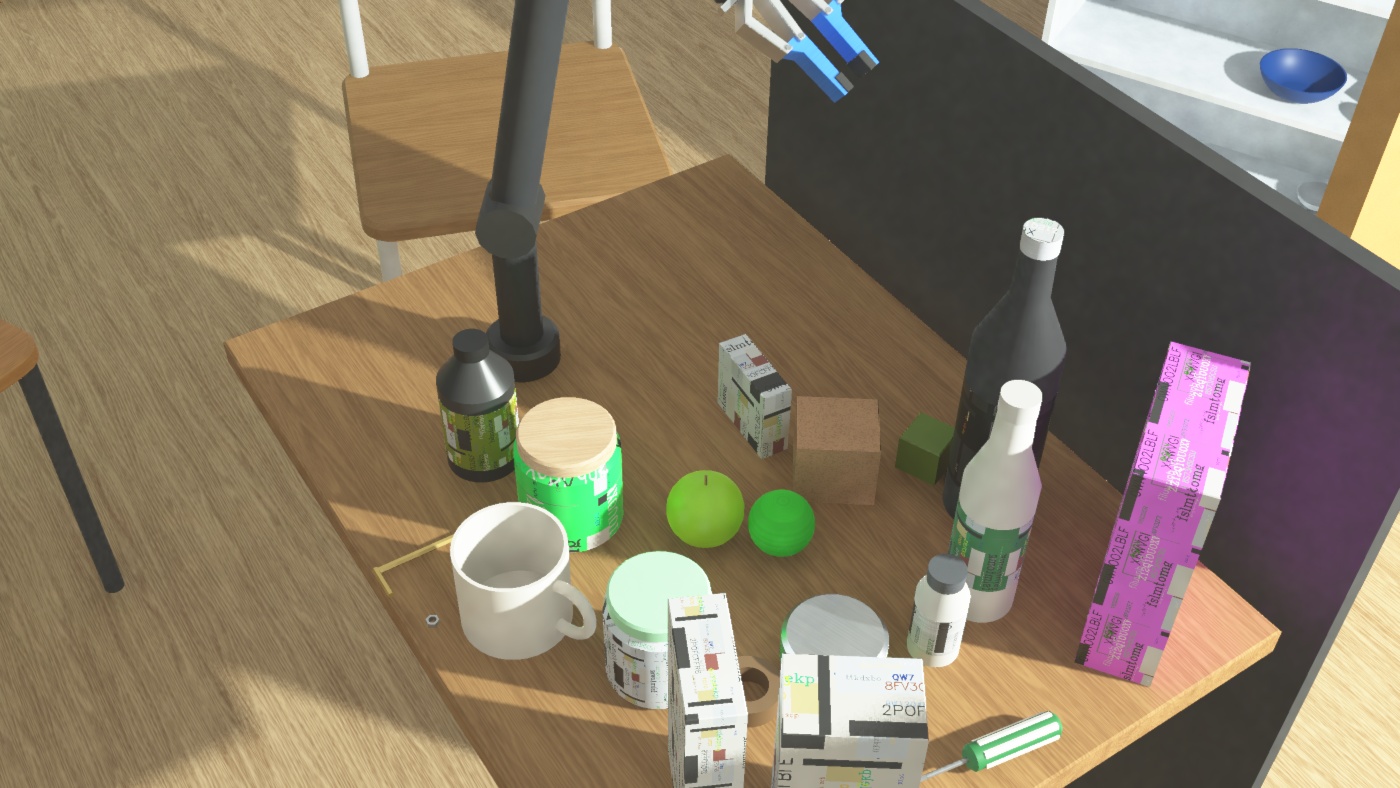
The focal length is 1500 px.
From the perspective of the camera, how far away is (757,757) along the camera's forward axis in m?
1.13

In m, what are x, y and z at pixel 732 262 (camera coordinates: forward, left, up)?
(1.565, -0.034, 0.138)

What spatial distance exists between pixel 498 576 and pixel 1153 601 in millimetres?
525

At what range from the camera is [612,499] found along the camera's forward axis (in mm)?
1254

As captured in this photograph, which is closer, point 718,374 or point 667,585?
point 667,585

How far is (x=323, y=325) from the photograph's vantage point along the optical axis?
4.872ft

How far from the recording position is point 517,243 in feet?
4.32

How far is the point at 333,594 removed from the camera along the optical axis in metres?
2.15

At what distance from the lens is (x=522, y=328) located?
139.7 cm

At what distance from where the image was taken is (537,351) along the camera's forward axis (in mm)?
1409

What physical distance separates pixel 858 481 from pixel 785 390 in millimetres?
102

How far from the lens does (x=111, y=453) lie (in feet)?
7.69

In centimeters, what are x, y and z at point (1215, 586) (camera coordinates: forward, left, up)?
(125.9, -43.4, -16.2)

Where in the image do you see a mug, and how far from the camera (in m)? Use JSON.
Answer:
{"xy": [516, 561], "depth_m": 1.249}

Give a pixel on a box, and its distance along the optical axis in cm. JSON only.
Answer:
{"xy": [754, 396], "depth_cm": 132.5}

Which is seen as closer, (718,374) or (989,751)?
(989,751)

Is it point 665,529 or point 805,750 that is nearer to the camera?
point 805,750

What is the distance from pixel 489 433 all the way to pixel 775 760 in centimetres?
40.6

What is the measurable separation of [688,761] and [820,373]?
0.55 m
